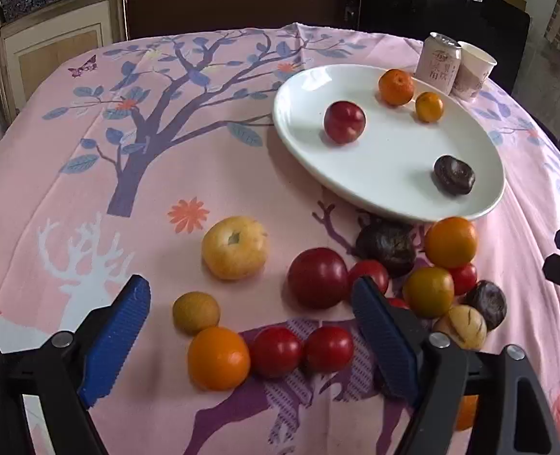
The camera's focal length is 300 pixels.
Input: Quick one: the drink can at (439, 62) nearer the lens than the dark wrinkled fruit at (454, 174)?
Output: No.
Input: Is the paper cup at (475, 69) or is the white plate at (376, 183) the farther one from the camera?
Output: The paper cup.
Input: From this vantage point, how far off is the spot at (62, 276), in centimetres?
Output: 17.9 centimetres.
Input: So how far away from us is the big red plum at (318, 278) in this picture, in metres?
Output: 0.170 metres.
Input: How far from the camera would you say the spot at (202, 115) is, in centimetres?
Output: 29.9 centimetres.
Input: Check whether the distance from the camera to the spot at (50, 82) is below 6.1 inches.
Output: No.
